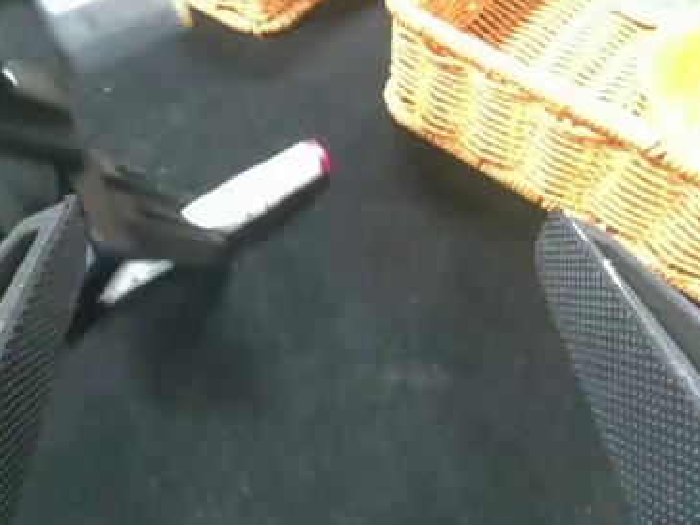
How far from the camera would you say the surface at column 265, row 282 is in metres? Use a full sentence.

The camera is separated from the surface at column 265, row 282 by 0.280 m.

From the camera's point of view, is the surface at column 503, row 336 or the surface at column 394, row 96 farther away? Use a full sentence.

Comparing how far the surface at column 394, row 96 and the surface at column 503, row 336 are from the camera, the farther is the surface at column 394, row 96.

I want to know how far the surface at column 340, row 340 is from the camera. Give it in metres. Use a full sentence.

The surface at column 340, row 340 sits 0.265 m from the camera.

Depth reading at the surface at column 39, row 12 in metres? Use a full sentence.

The surface at column 39, row 12 sits 0.168 m from the camera.

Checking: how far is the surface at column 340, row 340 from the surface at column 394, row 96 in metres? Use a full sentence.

Between the surface at column 340, row 340 and the surface at column 394, row 96, the distance is 0.132 m.

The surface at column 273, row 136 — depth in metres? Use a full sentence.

The surface at column 273, row 136 appears at a camera distance of 0.321 m.

